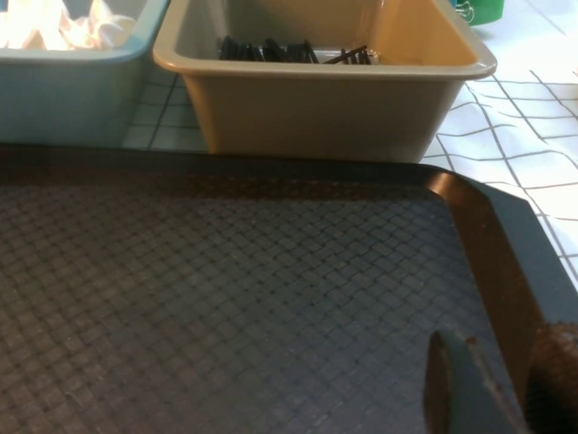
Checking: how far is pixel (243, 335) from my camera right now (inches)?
approximately 11.5 inches
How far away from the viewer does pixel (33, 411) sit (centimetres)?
approximately 25.4 centimetres
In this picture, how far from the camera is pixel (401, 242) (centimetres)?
approximately 36.0 centimetres
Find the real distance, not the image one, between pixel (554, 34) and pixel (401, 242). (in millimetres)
approximately 509 millimetres
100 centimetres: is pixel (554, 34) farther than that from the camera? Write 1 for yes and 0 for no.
0
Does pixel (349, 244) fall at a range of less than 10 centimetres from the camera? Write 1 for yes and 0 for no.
0
